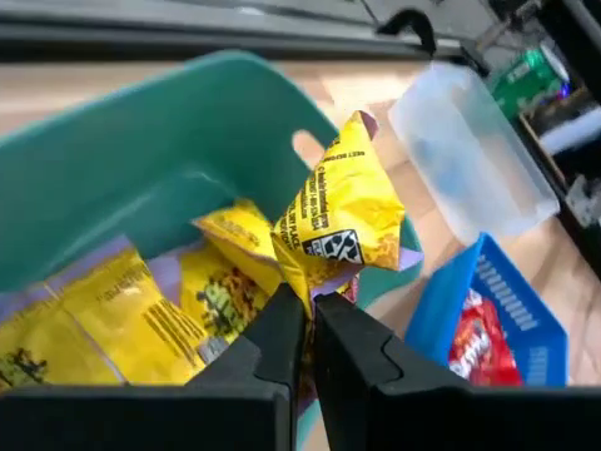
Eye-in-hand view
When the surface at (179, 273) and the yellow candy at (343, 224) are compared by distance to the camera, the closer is the yellow candy at (343, 224).
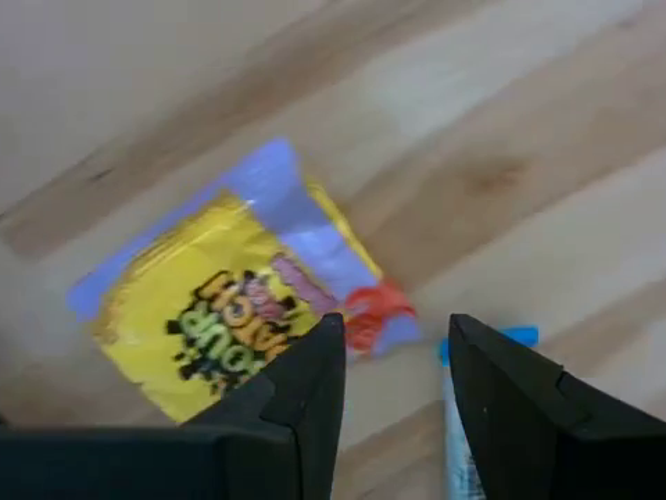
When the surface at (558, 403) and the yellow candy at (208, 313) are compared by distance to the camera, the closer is the surface at (558, 403).
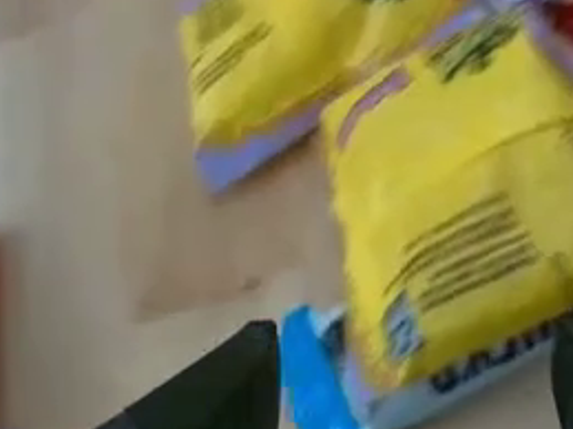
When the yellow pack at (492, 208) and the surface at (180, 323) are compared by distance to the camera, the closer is the yellow pack at (492, 208).
